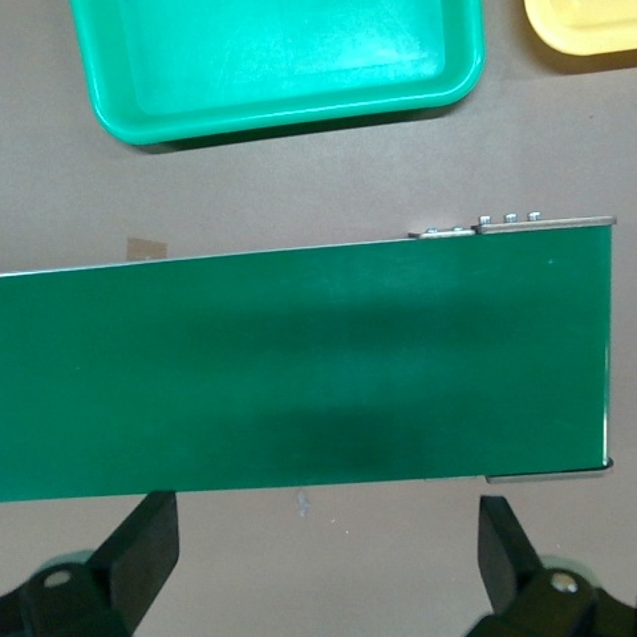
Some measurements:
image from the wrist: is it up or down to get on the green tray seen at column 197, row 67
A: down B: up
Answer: B
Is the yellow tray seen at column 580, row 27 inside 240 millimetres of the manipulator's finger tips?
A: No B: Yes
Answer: A
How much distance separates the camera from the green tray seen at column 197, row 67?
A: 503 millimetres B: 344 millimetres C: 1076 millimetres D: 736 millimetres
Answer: B
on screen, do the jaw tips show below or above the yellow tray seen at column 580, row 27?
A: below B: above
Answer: A
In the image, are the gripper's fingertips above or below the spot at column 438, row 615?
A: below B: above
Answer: B
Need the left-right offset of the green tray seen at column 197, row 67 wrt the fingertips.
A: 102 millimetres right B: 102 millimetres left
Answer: B
